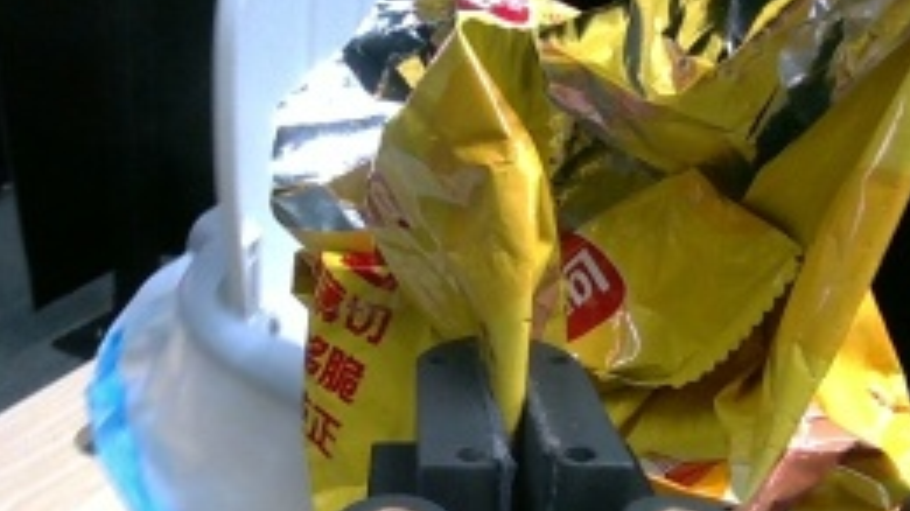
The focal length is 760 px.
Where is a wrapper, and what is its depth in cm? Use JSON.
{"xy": [617, 183], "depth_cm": 12.7}
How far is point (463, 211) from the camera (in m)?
0.095
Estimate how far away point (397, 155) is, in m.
0.101
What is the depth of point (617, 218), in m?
0.122
